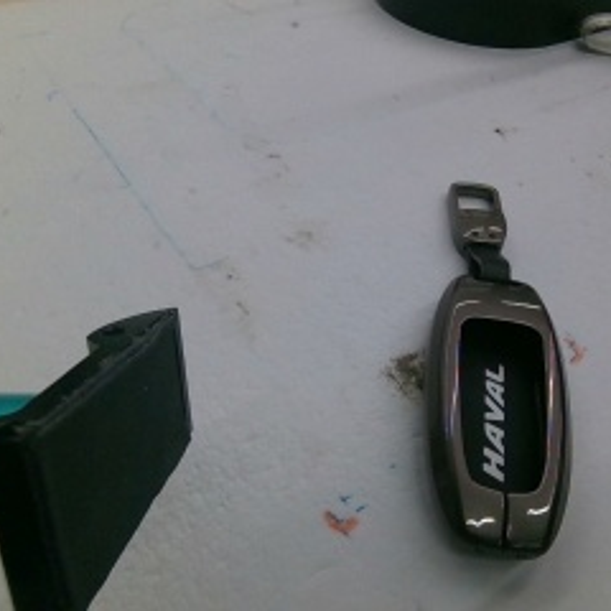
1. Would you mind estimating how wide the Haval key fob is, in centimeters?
approx. 4.0 centimeters
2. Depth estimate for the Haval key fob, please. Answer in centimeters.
approx. 16.9 centimeters
